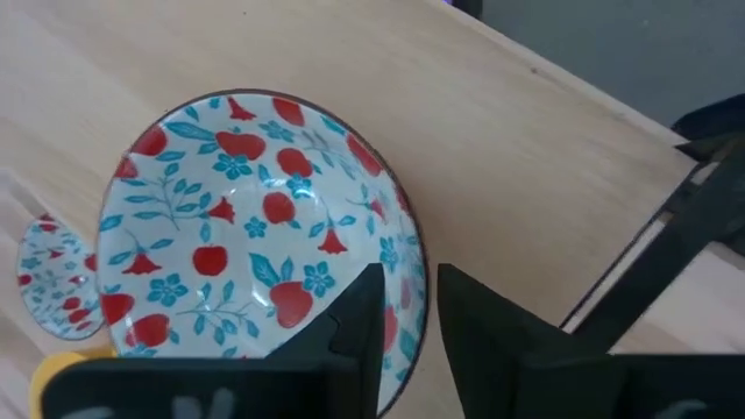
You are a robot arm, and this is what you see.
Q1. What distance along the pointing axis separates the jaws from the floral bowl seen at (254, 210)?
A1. About 1.9 inches along the axis.

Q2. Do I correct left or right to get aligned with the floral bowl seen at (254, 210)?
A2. It's left for the floral bowl seen at (254, 210).

